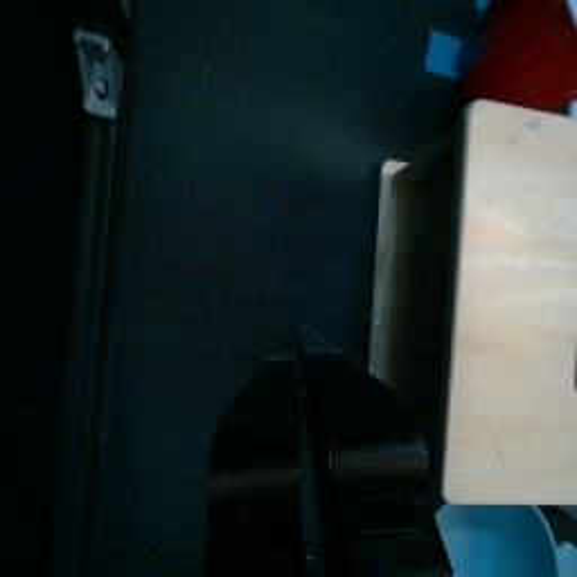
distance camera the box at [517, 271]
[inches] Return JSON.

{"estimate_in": 7.5}

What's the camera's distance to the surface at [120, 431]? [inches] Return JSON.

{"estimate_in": 11.2}

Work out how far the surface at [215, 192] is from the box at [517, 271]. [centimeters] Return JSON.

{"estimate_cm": 22.1}

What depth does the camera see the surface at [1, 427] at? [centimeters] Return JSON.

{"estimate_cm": 19.9}

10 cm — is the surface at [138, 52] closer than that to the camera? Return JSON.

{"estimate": false}

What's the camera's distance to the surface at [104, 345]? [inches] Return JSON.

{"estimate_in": 11.1}

